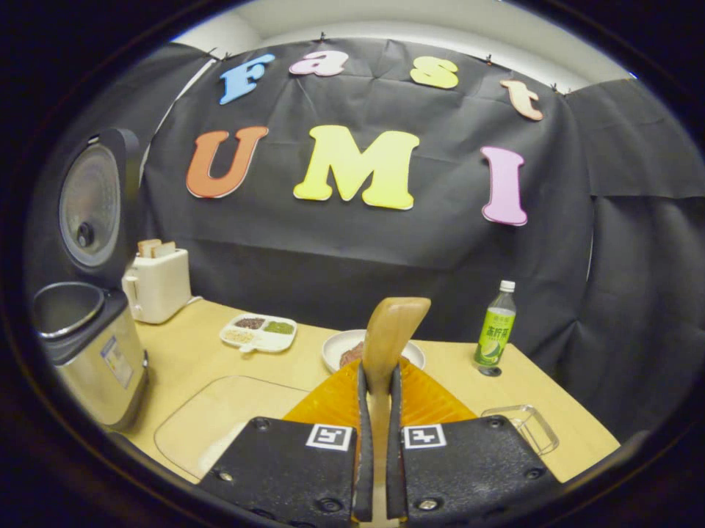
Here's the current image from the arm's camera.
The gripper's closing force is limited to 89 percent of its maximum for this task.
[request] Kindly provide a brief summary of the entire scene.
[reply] A gripper holds a wooden utensil above a light wood-toned table bearing a rice cooker with its lid open, a white toaster containing bread, a divided dish, a round dish of food and a bottle with a green label. Behind the table hangs a black backdrop with colourful letters that spell "Fast UMI".
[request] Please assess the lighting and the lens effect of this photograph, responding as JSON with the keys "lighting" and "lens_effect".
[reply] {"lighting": "bright indoor lighting", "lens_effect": "fisheye distortion with dark, rounded edges"}
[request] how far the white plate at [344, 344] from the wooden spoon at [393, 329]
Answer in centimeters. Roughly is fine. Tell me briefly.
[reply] Approximately 39 centimeters.
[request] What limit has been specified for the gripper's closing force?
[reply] 89 percent of its maximum
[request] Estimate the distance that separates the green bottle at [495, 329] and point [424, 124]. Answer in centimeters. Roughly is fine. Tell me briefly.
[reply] Around 75 centimeters, point to point.
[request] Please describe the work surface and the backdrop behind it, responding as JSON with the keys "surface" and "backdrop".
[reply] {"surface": "light wood-toned table", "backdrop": "black fabric-like sheeting with colourful letters attached"}
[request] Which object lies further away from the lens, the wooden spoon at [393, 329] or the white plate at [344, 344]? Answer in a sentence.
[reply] That would be the white plate.
